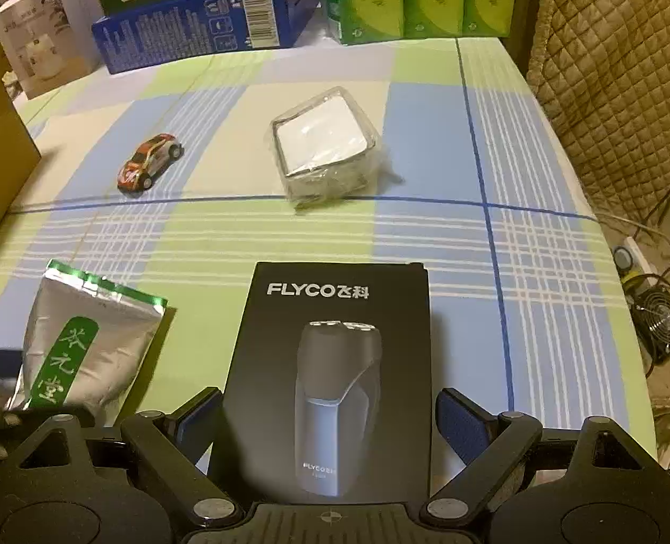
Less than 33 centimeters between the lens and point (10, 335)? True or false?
True.
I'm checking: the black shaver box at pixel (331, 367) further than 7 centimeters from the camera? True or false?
True.
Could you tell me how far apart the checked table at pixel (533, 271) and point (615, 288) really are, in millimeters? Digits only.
62
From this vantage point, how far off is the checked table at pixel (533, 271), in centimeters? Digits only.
22.3
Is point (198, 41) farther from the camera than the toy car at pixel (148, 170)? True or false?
True.
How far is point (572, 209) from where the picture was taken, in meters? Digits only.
0.253
